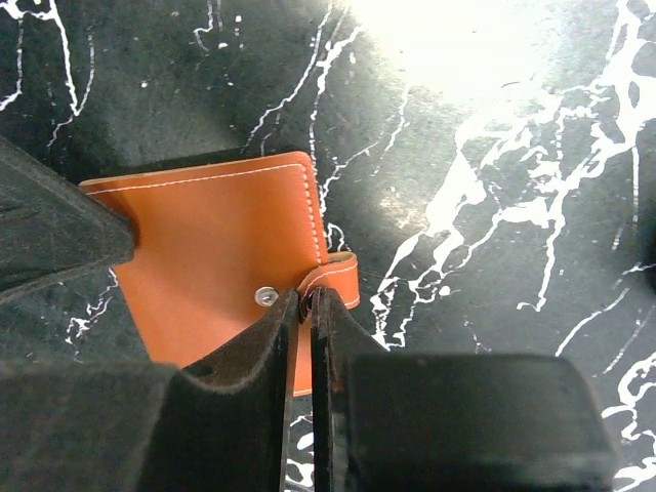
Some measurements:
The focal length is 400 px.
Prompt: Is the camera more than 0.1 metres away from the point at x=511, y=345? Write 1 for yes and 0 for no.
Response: 1

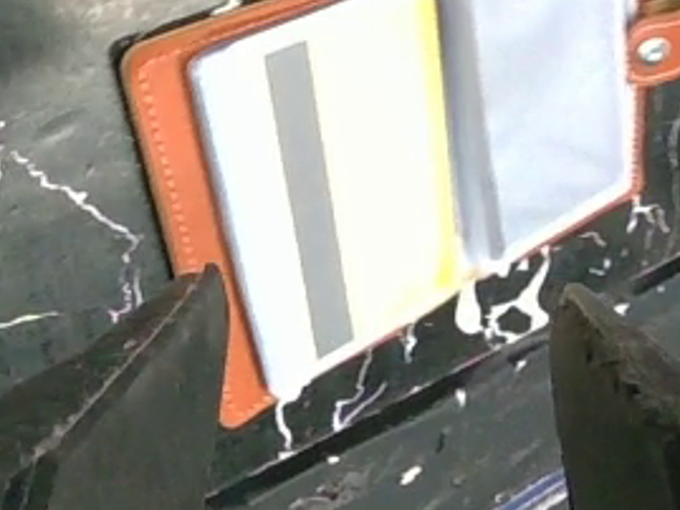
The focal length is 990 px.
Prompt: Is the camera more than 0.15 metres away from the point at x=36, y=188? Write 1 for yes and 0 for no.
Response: 1

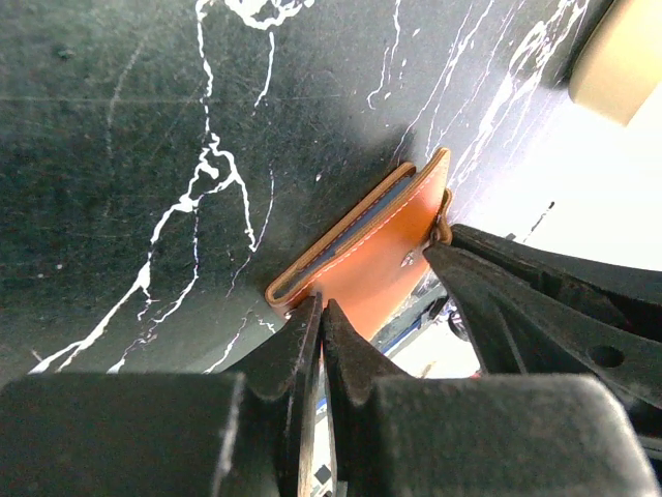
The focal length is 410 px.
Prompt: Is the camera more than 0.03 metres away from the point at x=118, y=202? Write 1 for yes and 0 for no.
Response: 1

